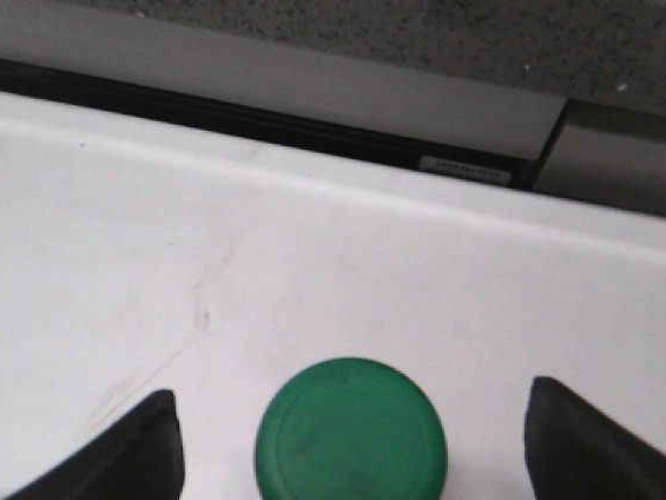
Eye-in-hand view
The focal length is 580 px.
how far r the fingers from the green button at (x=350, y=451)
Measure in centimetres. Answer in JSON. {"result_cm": 0.5}
